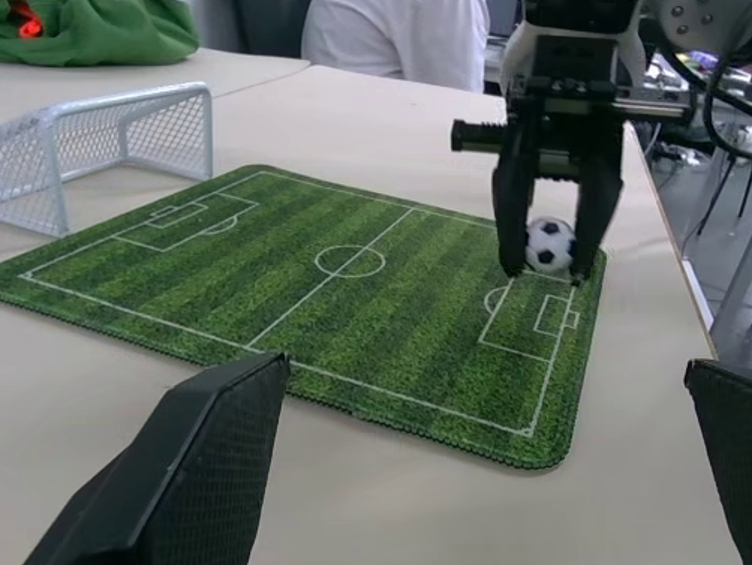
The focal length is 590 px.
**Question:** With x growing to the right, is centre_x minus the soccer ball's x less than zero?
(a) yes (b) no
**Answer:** (a)

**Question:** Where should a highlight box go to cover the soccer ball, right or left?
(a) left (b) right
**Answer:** (b)

